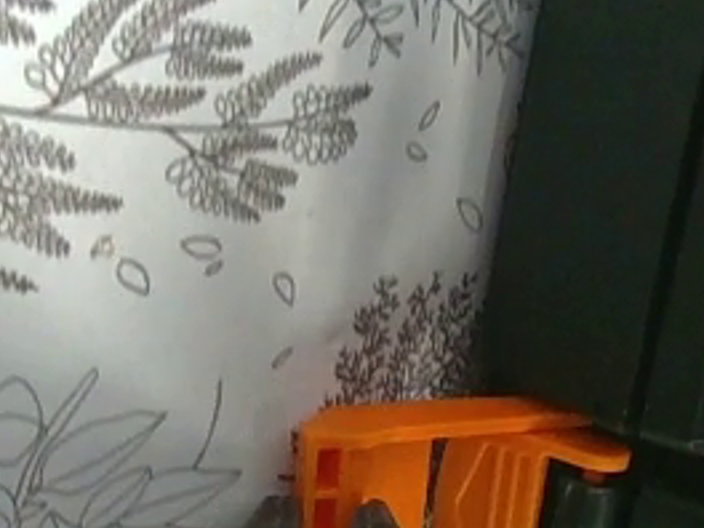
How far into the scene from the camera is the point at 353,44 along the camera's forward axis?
0.138 m

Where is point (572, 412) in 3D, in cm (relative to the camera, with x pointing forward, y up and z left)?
(15.4, -2.2, -3.3)

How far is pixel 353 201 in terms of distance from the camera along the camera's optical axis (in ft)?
0.475

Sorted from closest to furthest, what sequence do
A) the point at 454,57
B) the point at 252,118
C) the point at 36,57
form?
the point at 36,57, the point at 252,118, the point at 454,57

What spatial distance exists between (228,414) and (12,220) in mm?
42

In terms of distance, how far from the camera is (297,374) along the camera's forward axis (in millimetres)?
144

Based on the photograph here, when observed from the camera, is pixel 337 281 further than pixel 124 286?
Yes

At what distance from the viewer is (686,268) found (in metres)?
0.142

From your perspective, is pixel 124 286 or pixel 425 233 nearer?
pixel 124 286

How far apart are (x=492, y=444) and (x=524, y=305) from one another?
2.3 centimetres

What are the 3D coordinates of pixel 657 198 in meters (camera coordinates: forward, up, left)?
(0.145, 0.009, -0.042)

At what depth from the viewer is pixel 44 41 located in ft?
0.348

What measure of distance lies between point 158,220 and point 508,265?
66 mm

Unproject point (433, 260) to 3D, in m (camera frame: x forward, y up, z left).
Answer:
(0.161, 0.000, -0.012)

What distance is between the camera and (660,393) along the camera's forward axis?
0.475 feet

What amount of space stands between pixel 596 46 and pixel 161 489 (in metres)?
0.087

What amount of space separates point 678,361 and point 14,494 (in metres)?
0.089

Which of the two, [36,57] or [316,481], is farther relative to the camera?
[316,481]

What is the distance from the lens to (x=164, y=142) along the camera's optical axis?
0.119 metres

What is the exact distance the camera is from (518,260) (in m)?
0.164

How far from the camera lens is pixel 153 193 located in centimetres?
12.0

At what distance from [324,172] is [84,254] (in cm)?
3.8

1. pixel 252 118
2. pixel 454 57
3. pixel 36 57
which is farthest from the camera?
pixel 454 57
